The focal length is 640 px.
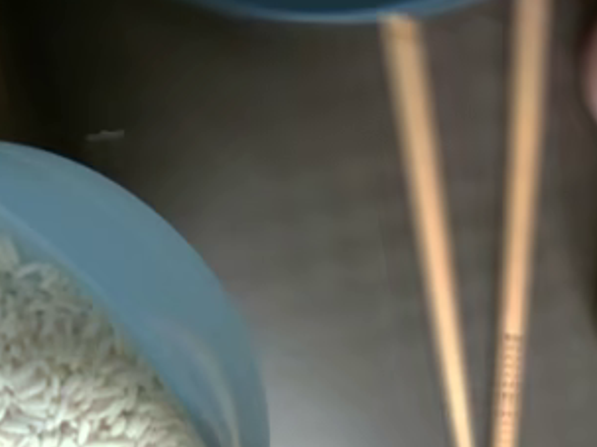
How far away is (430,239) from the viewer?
0.236 m

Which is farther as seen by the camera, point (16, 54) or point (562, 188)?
point (562, 188)

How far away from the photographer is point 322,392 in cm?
23.2

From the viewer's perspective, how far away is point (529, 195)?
0.242 meters

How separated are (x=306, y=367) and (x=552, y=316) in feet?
0.317

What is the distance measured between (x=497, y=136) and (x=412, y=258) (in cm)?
5.3

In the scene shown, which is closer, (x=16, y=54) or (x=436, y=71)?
(x=16, y=54)

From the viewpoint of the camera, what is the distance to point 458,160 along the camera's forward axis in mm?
235

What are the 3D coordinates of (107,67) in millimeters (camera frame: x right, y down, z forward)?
(-63, -51, 209)

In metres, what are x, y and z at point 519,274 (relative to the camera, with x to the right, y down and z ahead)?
(0.082, 0.020, 0.243)

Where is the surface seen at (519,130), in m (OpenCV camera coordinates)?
(0.079, -0.033, 0.239)

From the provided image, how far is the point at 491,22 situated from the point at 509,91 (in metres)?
0.025

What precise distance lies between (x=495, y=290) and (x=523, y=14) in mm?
99

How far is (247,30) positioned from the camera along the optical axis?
0.217 m

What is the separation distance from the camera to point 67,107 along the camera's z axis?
208 millimetres

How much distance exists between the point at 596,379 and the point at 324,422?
10.9 centimetres

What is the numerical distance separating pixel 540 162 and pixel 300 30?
0.327 feet

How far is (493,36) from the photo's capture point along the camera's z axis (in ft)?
0.769

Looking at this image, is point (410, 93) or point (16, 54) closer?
point (16, 54)

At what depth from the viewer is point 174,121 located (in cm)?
21.5

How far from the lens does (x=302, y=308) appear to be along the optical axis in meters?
0.229
